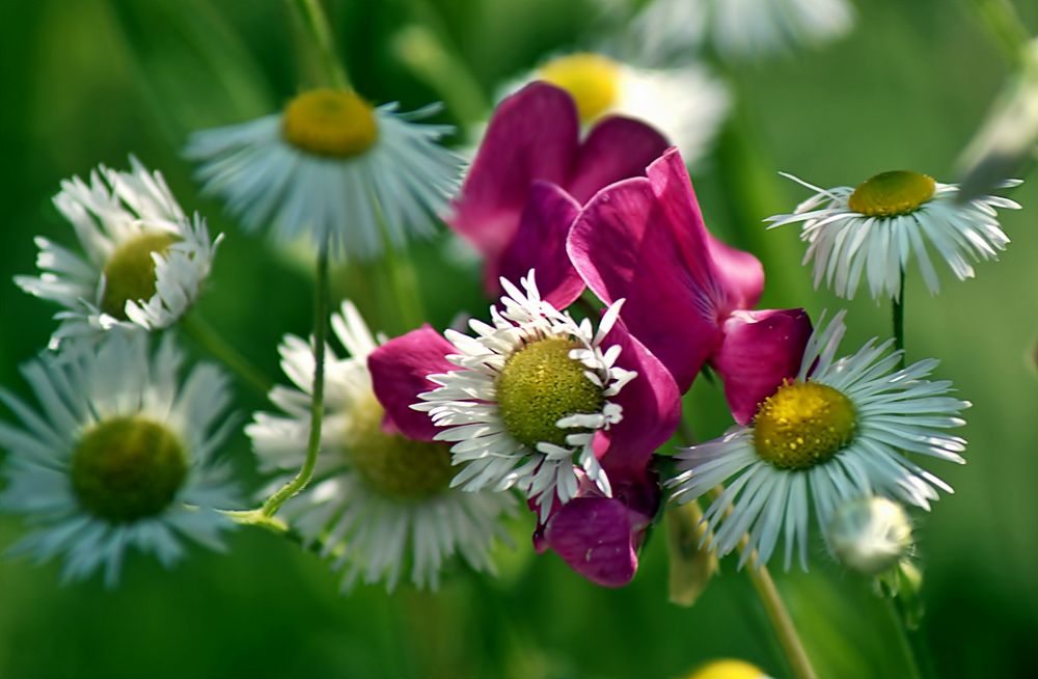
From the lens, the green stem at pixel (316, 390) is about 124 millimetres away.
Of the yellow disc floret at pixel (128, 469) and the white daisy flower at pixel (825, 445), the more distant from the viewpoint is the yellow disc floret.
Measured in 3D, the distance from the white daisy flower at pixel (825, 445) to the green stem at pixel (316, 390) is 30 millimetres.
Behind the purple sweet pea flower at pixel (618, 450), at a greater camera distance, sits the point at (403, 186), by 30 millimetres.
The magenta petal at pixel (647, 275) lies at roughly 123 millimetres from the camera.
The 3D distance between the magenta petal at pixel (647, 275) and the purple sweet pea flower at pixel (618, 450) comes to 11 millimetres.
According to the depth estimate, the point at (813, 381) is 122 millimetres from the camera.
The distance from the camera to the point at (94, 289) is 141 millimetres.
